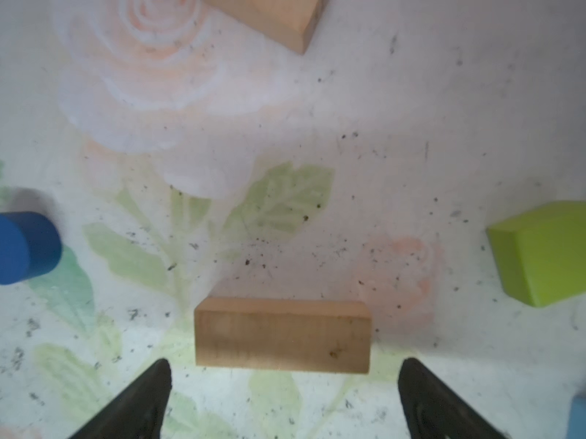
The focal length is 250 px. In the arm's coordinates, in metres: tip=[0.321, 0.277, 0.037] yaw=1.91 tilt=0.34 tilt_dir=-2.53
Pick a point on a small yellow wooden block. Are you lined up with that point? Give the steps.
Small yellow wooden block: pixel (313, 336)
Going straight down, the gripper lands at: (285, 357)
Error right in the image ≈ 0.012 m
Error up in the image ≈ 0.010 m
Image right, in the arm's axes = (cos(yaw), sin(yaw)) = (cos(1.91), sin(1.91)) = (-0.333, 0.943)
Image up, in the arm's axes = (-sin(yaw), cos(yaw)) = (-0.943, -0.333)
Move = error right × image right + error up × image up = 0.012 × (-0.333, 0.943) + 0.010 × (-0.943, -0.333) = (-0.013, 0.008) m
Goal = tip + move = (0.321, 0.277) + (-0.013, 0.008) = (0.308, 0.285) m
Distance to move = √((-0.013)² + 0.008²) = 0.015 m
Lined up (within 0.02 m)? 0.015 < 0.02, so yes
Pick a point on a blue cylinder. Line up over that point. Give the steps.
Blue cylinder: pixel (13, 241)
Going straight down, the gripper lands at: (285, 357)
Error right in the image ≈ -0.116 m
Error up in the image ≈ 0.046 m
Image right, in the arm's axes = (cos(yaw), sin(yaw)) = (cos(1.91), sin(1.91)) = (-0.333, 0.943)
Image up, in the arm's axes = (-sin(yaw), cos(yaw)) = (-0.943, -0.333)
Move = error right × image right + error up × image up = -0.116 × (-0.333, 0.943) + 0.046 × (-0.943, -0.333) = (-0.005, -0.125) m
Goal = tip + move = (0.321, 0.277) + (-0.005, -0.125) = (0.316, 0.152) m
Distance to move = √((-0.005)² + (-0.125)²) = 0.125 m
Lined up already (within 0.02 m)? 0.125 ≥ 0.02, so no
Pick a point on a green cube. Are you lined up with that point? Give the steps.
Green cube: pixel (550, 249)
Going straight down, the gripper lands at: (285, 357)
Error right in the image ≈ 0.099 m
Error up in the image ≈ 0.044 m
Image right, in the arm's axes = (cos(yaw), sin(yaw)) = (cos(1.91), sin(1.91)) = (-0.333, 0.943)
Image up, in the arm's axes = (-sin(yaw), cos(yaw)) = (-0.943, -0.333)
Move = error right × image right + error up × image up = 0.099 × (-0.333, 0.943) + 0.044 × (-0.943, -0.333) = (-0.074, 0.079) m
Goal = tip + move = (0.321, 0.277) + (-0.074, 0.079) = (0.247, 0.356) m
Distance to move = √((-0.074)² + 0.079²) = 0.108 m
Lined up (within 0.02 m)? 0.108 ≥ 0.02, so no
